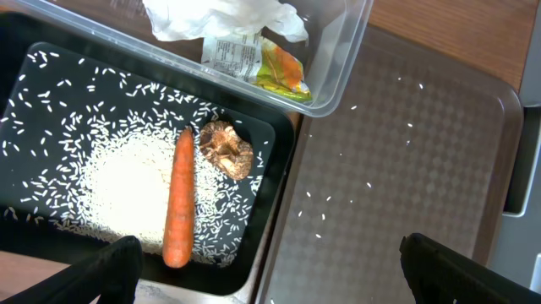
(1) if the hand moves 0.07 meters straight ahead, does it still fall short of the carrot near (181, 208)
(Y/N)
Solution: Y.
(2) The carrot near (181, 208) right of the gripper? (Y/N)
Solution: N.
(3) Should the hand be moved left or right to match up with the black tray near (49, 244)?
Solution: left
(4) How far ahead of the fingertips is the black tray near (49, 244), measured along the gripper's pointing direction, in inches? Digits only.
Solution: 4.5
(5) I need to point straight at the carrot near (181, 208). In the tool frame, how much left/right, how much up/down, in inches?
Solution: 3.4 to the left, 3.6 down
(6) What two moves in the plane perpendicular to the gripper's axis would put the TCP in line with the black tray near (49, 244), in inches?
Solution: 8.0 to the left, 4.5 down
